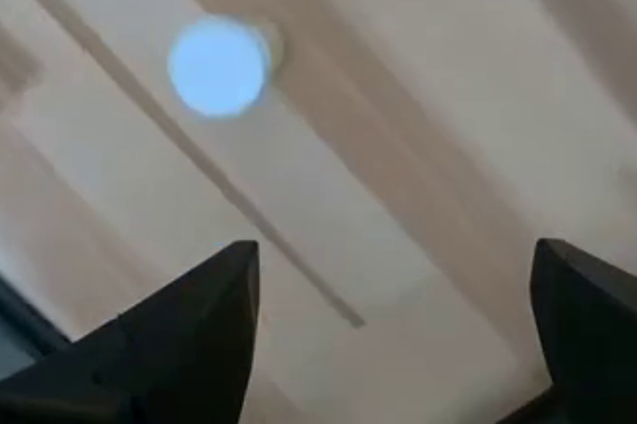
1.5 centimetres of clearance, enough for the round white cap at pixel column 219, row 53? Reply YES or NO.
NO

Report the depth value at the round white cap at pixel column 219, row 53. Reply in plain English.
Approximately 17.8 centimetres.

